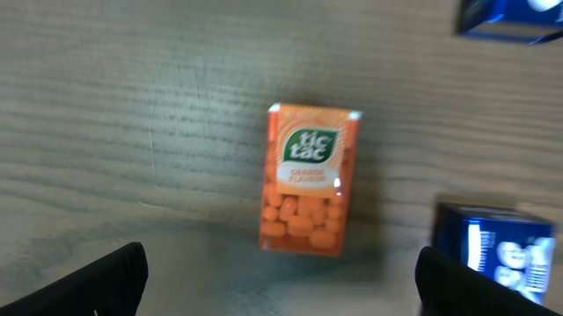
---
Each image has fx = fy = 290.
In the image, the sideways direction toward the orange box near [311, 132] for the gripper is right.
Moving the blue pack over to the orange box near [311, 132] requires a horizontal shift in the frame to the left.
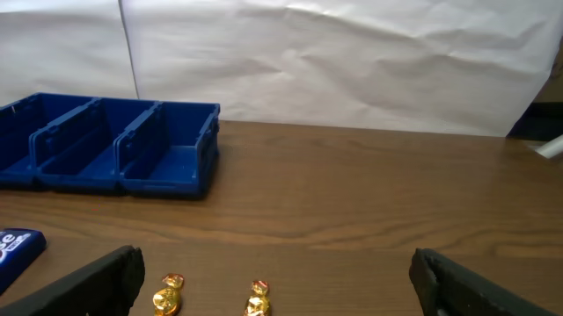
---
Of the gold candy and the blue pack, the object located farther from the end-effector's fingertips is the blue pack.
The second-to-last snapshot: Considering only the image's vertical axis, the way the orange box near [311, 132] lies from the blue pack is up.
